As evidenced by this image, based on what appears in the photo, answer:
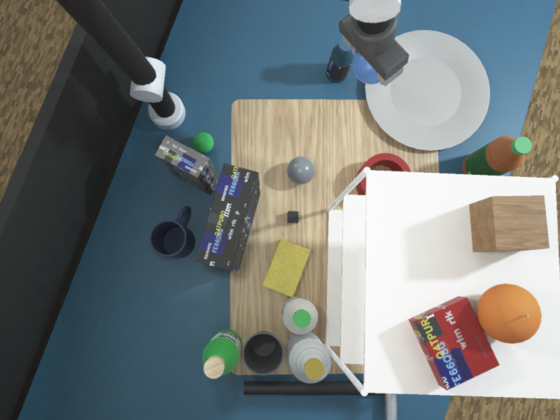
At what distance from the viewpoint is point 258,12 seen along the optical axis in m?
1.016

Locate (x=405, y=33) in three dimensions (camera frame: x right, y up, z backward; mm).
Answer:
(270, 379, -1001)

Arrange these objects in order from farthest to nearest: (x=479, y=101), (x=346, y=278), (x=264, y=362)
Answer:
(x=479, y=101) > (x=264, y=362) > (x=346, y=278)

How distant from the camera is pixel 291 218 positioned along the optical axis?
935 mm

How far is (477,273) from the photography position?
1.901 ft

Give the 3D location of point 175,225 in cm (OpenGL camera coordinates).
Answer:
(-20.3, -2.9, -90.4)

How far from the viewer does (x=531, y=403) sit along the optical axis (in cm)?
182.3

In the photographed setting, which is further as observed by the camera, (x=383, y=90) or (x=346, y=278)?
(x=383, y=90)

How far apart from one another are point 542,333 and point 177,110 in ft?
2.422

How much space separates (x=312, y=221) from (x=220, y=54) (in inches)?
16.08

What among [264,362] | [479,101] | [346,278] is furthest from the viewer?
[479,101]

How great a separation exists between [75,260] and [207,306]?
0.958 feet

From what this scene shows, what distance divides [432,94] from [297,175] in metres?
0.351

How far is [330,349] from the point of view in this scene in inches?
33.38

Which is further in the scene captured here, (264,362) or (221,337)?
(264,362)

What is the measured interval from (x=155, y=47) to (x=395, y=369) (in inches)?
31.78

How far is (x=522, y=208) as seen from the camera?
0.530 m

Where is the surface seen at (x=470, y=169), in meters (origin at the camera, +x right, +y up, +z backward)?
(0.386, 0.083, -0.944)

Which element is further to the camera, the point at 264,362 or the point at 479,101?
the point at 479,101

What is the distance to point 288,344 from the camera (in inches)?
34.40

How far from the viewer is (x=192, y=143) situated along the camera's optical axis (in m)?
0.944

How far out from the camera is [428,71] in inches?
39.54

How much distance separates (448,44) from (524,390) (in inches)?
28.63
